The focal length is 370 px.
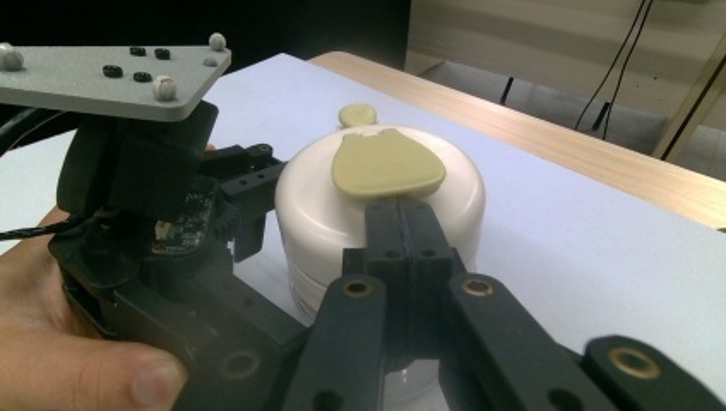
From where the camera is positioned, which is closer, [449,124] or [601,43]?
[449,124]

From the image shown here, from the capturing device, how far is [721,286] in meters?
0.226

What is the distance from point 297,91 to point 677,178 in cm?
39.6

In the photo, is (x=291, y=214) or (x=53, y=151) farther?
(x=53, y=151)

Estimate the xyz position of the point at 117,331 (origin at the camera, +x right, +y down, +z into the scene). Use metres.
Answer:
(-0.075, 0.038, 0.113)

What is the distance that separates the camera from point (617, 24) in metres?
1.101

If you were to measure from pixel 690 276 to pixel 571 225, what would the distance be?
73 mm

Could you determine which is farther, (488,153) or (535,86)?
(535,86)

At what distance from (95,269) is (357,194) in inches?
3.17

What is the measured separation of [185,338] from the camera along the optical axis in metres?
0.099

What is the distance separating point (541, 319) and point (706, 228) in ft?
0.507

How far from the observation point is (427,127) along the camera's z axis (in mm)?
375

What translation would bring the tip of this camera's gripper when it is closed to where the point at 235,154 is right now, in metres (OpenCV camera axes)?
(-0.069, -0.033, 0.066)

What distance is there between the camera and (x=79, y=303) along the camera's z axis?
0.120 m

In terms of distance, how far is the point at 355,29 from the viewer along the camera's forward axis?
3.703 ft

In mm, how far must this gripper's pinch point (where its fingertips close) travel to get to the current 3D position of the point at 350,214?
16

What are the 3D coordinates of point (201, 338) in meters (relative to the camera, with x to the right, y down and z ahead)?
(-0.044, 0.036, 0.100)

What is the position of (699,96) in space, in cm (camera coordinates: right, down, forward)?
(99.4, -32.2, 108.6)

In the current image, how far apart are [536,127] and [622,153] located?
0.279ft

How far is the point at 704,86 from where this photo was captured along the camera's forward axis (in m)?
1.063

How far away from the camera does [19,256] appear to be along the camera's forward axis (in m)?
0.131

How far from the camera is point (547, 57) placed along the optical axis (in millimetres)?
1281

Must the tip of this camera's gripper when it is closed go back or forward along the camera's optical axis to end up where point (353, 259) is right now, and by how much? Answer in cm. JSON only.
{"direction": "back", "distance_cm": 2.4}

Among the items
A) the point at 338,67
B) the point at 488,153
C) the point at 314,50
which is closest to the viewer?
the point at 488,153

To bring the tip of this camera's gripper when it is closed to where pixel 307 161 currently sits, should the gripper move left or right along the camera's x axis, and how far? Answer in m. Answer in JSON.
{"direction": "left", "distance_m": 0.028}

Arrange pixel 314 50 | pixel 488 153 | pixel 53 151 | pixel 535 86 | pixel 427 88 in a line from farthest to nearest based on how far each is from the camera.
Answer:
pixel 535 86, pixel 314 50, pixel 427 88, pixel 53 151, pixel 488 153

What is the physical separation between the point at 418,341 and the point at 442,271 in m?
0.017
